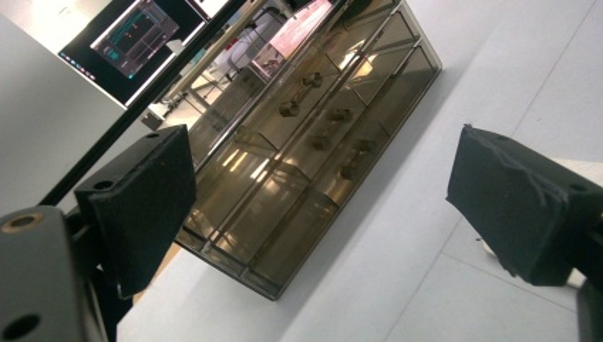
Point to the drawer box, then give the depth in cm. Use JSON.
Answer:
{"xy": [313, 143], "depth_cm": 21.1}

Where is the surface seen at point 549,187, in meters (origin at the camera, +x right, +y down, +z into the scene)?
(0.051, 0.003, 0.063)

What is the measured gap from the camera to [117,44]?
1308 mm

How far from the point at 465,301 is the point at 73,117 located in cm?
157.0

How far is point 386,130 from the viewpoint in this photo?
0.242m

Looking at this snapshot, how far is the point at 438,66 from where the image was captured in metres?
0.259

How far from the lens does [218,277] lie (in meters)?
0.292

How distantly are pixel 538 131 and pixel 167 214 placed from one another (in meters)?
0.190

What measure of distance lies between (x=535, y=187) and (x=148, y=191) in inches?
3.43

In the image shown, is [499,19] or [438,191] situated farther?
[499,19]

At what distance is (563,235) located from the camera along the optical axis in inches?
2.46

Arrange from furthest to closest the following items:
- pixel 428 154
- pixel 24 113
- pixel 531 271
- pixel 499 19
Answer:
pixel 24 113
pixel 499 19
pixel 428 154
pixel 531 271

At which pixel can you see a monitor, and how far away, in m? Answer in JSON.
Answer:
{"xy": [131, 39], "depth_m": 1.324}

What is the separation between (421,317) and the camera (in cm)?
14.7

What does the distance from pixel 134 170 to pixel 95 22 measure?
156.7 centimetres

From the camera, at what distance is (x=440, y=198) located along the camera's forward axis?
183 mm

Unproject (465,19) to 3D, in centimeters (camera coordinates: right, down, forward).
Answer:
(15.5, -14.3, 28.9)

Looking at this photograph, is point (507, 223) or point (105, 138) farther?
point (105, 138)

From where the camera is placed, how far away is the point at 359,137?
0.230m
